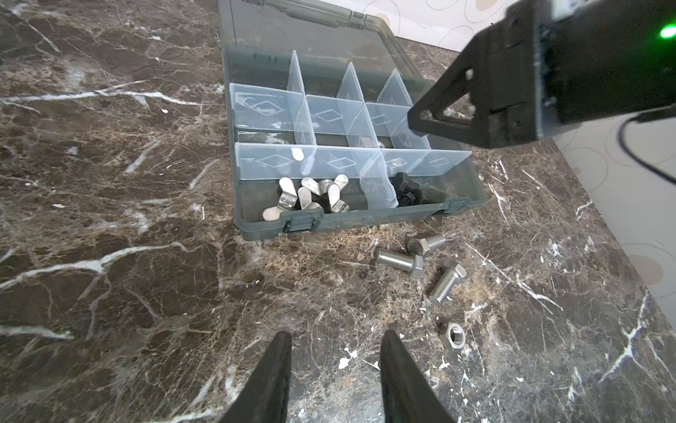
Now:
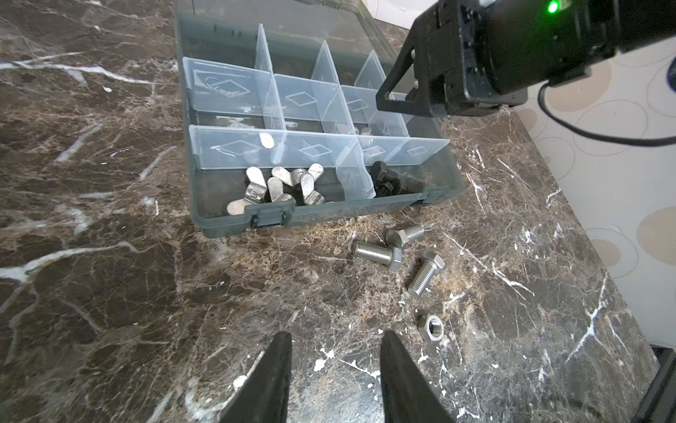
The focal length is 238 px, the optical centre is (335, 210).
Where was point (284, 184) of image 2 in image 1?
[312, 193]
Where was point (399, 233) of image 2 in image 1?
[421, 241]
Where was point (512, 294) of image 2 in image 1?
[538, 307]
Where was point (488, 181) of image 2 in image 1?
[512, 192]
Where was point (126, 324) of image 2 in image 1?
[177, 314]
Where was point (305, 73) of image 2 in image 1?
[331, 92]
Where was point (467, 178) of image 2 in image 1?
[490, 189]
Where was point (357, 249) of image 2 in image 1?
[379, 255]
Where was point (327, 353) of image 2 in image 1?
[351, 353]
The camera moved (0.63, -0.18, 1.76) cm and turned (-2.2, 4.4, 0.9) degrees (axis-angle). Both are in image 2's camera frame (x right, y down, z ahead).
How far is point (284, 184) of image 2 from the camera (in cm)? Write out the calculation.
Match in image 1: (312, 193)
Lens distortion: small
Corrected for the turn = (312, 193) rotated by (2.2, -4.4, -0.9) degrees = (293, 184)
Shift in x = 293 - 284 = 9 px, too small to triangulate
Depth by eye ≈ 24.4 cm
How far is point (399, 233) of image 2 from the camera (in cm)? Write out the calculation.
Match in image 1: (421, 241)
Lens distortion: small
Corrected for the turn = (421, 241) rotated by (2.2, -4.4, -0.9) degrees = (401, 230)
Shift in y = 230 - 233 = -3 px, too small to triangulate
Depth by eye ≈ 26.1 cm
